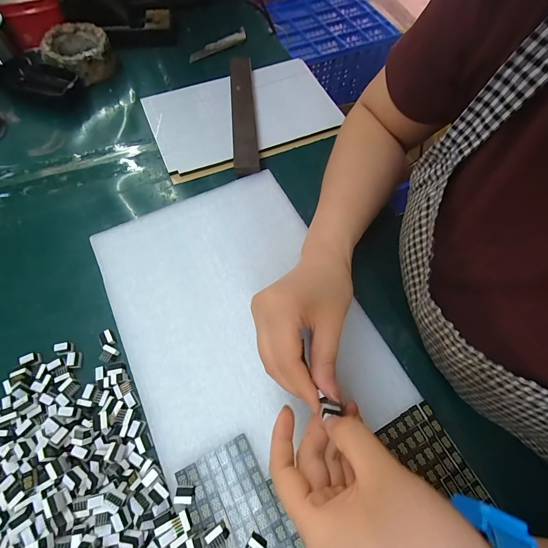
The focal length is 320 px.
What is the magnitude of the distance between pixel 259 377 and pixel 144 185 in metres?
0.26

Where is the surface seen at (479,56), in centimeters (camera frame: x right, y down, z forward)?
(13.4, -14.1, 20.5)

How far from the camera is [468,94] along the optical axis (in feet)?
0.75

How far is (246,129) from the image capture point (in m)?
0.39

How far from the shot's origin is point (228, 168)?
388 millimetres

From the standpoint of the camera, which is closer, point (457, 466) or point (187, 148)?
point (457, 466)

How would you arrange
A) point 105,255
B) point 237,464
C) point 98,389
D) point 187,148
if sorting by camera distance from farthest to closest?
1. point 187,148
2. point 105,255
3. point 98,389
4. point 237,464

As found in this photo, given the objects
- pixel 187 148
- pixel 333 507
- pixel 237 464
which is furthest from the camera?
pixel 187 148

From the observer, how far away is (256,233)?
13.19 inches

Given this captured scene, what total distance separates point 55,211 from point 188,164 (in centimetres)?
15.5

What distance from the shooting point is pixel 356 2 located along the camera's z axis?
117.2 centimetres

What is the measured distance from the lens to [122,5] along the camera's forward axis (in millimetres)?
478

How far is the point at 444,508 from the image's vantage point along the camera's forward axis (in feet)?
0.52

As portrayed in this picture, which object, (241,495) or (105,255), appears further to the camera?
(105,255)

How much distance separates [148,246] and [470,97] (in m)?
0.30

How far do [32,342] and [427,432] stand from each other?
0.35 metres

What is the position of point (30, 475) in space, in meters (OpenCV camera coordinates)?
(-0.177, 0.147, 0.230)

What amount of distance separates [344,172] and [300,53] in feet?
3.13

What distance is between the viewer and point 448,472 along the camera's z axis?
0.24 metres

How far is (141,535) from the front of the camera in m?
0.22

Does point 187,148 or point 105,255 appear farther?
point 187,148

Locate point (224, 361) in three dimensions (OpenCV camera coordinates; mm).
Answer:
(-43, 77, 275)

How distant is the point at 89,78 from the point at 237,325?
0.41 metres
